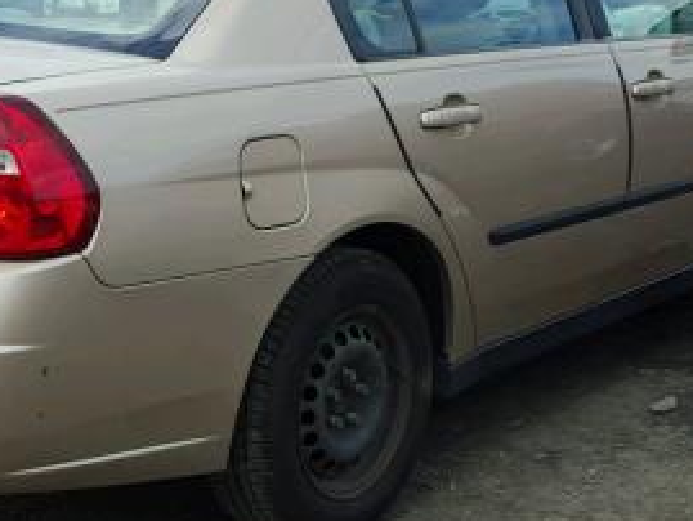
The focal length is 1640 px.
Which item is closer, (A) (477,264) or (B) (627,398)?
(A) (477,264)

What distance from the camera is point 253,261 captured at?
3.45 m

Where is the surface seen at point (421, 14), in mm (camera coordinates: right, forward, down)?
(187, 4119, -617)

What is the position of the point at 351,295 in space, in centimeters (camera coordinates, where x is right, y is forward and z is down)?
(1, 375, 8)

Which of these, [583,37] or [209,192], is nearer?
[209,192]

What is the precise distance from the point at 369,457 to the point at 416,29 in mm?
1056

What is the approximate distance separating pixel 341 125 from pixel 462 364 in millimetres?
848

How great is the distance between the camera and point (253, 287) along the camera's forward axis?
3468 mm

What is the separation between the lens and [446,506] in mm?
4211

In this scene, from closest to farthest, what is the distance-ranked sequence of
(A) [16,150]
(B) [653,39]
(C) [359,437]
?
(A) [16,150], (C) [359,437], (B) [653,39]

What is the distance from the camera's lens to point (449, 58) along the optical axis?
4122 mm

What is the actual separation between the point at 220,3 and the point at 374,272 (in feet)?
2.35

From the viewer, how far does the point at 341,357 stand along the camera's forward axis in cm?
383

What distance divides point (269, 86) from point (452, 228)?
0.70m

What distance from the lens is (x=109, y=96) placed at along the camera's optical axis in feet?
10.7

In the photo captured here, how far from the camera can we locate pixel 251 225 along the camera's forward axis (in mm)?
3452

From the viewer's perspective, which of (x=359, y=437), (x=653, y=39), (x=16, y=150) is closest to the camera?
(x=16, y=150)

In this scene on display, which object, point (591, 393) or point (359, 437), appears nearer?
point (359, 437)

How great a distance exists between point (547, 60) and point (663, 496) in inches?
46.4

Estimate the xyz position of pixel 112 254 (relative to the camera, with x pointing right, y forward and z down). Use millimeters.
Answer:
(-455, 3173, -12)

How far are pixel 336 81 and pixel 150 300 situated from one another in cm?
79

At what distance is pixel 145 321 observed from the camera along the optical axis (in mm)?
3255

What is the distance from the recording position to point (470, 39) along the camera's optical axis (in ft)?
13.9
